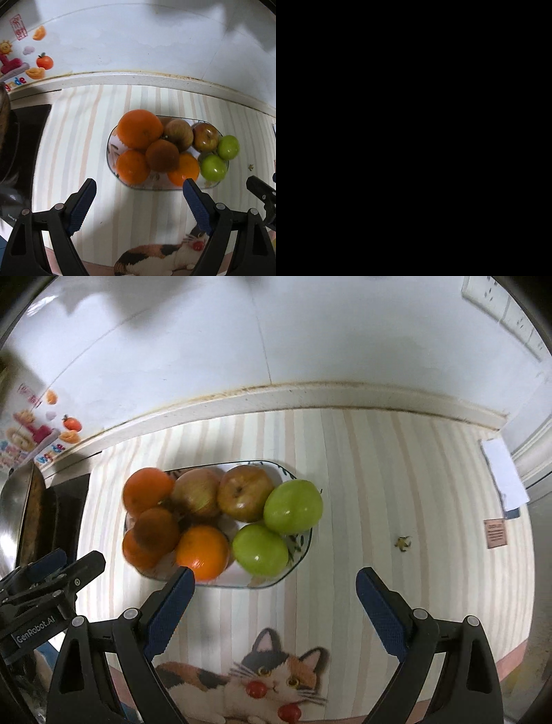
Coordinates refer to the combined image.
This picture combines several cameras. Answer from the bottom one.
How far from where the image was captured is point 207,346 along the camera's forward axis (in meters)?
0.209

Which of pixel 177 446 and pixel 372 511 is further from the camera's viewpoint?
pixel 177 446

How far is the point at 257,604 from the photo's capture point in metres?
0.239

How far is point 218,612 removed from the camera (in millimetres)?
241

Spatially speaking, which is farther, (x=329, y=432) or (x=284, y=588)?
(x=329, y=432)

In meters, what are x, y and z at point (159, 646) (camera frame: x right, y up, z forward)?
(-0.047, -0.056, 0.065)

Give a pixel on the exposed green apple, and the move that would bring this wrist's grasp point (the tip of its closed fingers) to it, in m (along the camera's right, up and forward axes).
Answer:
[294,506], offset (0.016, 0.040, 0.065)

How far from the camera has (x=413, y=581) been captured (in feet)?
0.715

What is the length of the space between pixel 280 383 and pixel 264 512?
0.209 metres

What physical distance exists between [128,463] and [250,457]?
0.258m

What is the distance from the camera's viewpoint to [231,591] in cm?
24.7

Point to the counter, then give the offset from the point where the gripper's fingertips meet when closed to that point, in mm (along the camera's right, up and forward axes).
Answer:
(379, 483), offset (142, 73, 134)

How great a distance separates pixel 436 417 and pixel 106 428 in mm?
666

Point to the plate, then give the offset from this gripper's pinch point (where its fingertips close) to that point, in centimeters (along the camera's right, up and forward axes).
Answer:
[300, 552], offset (2.7, -0.9, 9.8)

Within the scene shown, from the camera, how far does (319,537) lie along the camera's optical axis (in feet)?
0.833

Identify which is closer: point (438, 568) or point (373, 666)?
point (373, 666)

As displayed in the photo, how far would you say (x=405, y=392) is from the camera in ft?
0.852

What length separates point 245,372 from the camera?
0.262 metres

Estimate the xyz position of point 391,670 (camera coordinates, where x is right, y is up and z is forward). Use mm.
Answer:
(151, -207, 185)

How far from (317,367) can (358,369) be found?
0.203 ft
